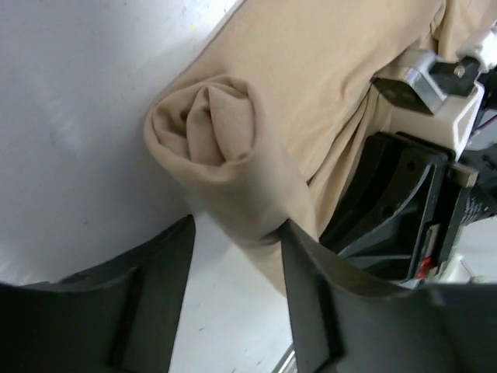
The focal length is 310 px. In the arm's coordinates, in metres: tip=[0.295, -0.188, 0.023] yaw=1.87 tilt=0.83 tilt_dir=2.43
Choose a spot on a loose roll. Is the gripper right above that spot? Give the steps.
Loose roll: pixel (211, 131)
Going straight down, the gripper lands at: (235, 224)
Offset right in the picture ≈ -0.015 m
Offset up in the picture ≈ 0.052 m
Picture right, in the arm's axes = (cos(yaw), sin(yaw)) = (cos(1.87), sin(1.87)) = (-0.295, 0.956)
Picture up, in the arm's axes = (-sin(yaw), cos(yaw)) = (-0.956, -0.295)
Move = offset right × picture right + offset up × picture up = -0.015 × (-0.295, 0.956) + 0.052 × (-0.956, -0.295) = (-0.045, -0.030) m
Goal = tip + move = (0.295, -0.188) + (-0.045, -0.030) = (0.250, -0.218) m
Length of the move = √((-0.045)² + (-0.030)²) = 0.054 m
Lined up (within 0.02 m)? 0.054 ≥ 0.02, so no
